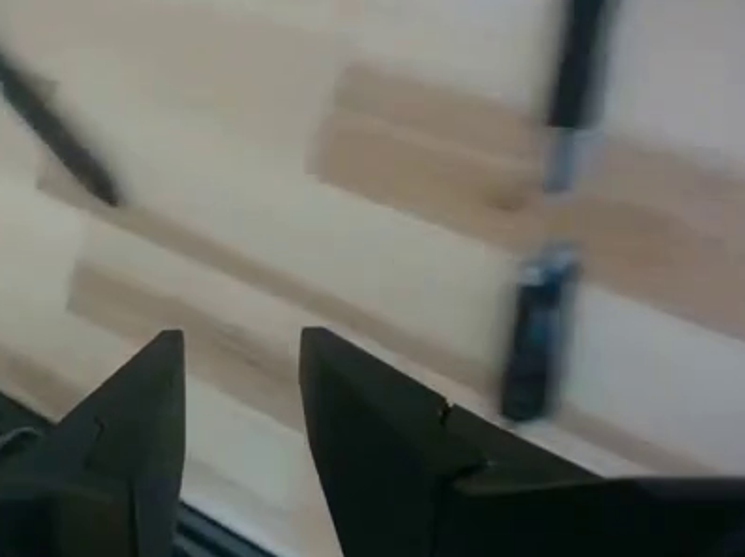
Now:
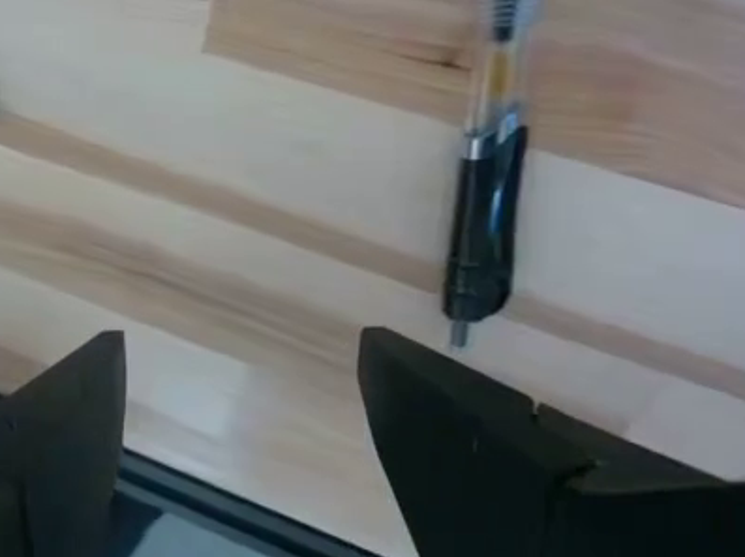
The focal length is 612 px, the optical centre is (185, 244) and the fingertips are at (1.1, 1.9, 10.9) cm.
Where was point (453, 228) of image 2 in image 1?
[511, 343]
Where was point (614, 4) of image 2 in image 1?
[653, 173]
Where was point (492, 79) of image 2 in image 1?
[548, 222]
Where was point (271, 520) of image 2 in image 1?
out of view
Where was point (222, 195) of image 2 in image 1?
[311, 293]
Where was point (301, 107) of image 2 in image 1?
[383, 228]
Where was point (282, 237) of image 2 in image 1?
[359, 334]
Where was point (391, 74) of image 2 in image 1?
[460, 209]
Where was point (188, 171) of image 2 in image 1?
[284, 269]
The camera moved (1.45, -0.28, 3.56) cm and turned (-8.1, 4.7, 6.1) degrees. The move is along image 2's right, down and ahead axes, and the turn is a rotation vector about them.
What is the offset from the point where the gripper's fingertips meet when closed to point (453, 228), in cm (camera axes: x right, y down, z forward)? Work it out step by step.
In image 1: (511, 343)
Lens distortion: small
With the camera's turn undone = (511, 343) rotated by (8.1, -4.7, -6.1) degrees = (450, 223)
Disparity in y = 223 - 228 = -5 px, too small to triangulate
Depth by eye ≈ 15.6 cm
Right of the camera = (x - centre x) · depth / focal length = (453 - 185) · 15.6 / 612 = 6.8 cm
Down from the camera = (y - centre y) · depth / focal length = (228 - 244) · 15.6 / 612 = -0.4 cm
Offset = (right, down, depth) - fingertips = (6.8, -0.4, 15.6) - (1.1, 1.9, 10.9) = (5.7, -2.3, 4.7) cm
Is that point where the fingertips would close? no
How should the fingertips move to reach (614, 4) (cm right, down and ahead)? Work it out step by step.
In image 1: (653, 173)
Lens distortion: small
With the camera's turn undone = (653, 173) rotated by (8.1, -4.7, -6.1) degrees = (577, 44)
Disparity in y = 44 - 4 = 40 px
Pixels from centre = 44 - 244 = -200 px
Depth = (focal length · move down - pixels from centre · move ahead) / disparity = (612 · (-0.28) - (-200) · 3.56) / 40 = (-171.36 - (-712)) / 40 = 540.64 / 40 = 13.5 cm
Right of the camera ≈ 9.6 cm
Down from the camera ≈ -5.4 cm
Offset = (right, down, depth) - fingertips = (9.6, -5.4, 13.5) - (1.1, 1.9, 10.9) = (8.5, -7.3, 2.6) cm
Is that point where the fingertips would close? no
